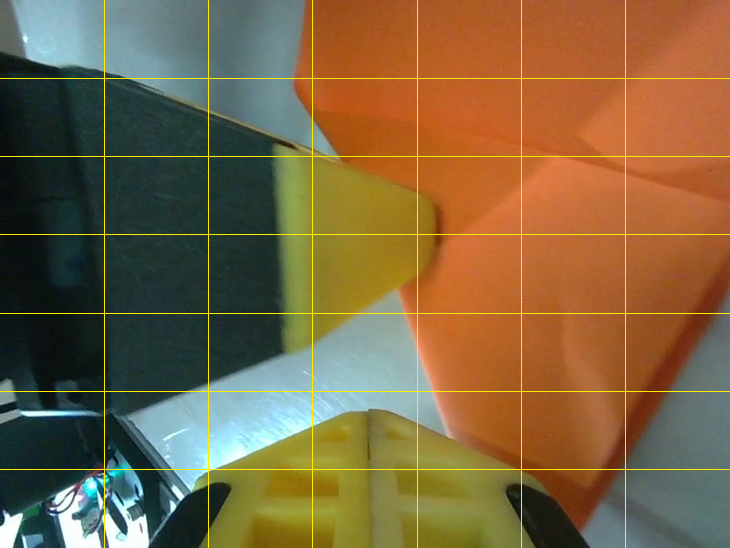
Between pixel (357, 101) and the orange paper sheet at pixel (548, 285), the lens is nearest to the orange paper sheet at pixel (548, 285).
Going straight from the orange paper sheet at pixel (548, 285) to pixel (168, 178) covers 6.9 cm.
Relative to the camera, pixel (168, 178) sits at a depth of 6.8 cm.
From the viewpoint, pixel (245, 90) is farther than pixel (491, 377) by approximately 3.5 cm.
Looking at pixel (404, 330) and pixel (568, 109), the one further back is pixel (404, 330).
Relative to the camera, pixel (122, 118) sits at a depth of 6.6 cm.
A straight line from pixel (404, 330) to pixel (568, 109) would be 6.2 cm long.
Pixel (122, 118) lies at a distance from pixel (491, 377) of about 8.5 cm.
